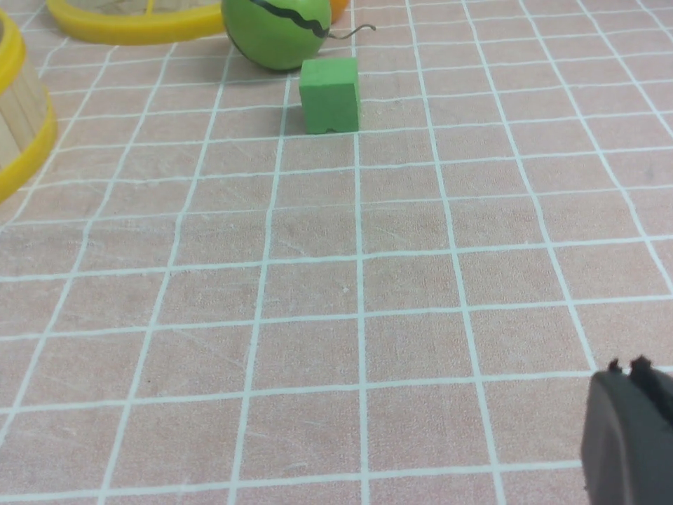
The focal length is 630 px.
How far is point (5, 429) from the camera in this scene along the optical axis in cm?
26.2

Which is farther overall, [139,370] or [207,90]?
[207,90]

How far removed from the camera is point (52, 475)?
244 millimetres

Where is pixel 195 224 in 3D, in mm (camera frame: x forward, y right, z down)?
(350, -76, -15)

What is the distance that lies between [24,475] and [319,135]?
24.9cm

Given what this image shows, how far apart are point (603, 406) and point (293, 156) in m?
0.315

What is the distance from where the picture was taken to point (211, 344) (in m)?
0.284

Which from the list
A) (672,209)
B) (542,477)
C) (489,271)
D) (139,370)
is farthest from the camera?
(672,209)

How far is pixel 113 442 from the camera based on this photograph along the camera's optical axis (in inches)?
9.92

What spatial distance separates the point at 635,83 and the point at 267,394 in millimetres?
324

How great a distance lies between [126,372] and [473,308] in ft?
0.504

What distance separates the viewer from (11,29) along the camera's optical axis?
405mm

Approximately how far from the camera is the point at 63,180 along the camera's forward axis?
1.284 ft

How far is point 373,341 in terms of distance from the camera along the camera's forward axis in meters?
0.275

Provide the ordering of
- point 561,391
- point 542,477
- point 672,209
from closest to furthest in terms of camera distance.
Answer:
point 542,477 < point 561,391 < point 672,209

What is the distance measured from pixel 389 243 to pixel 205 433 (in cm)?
13.0

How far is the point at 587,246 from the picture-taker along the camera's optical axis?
1.003ft

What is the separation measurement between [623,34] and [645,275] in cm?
26.4

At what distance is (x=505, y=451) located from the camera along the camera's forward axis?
0.230 m

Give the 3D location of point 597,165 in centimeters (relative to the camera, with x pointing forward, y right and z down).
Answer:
(35.5, 14.8, -5.0)

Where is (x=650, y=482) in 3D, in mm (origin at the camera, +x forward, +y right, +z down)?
(78, 40, 29)

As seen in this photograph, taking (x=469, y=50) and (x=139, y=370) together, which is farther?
(x=469, y=50)

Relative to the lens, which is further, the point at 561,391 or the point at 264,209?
the point at 264,209
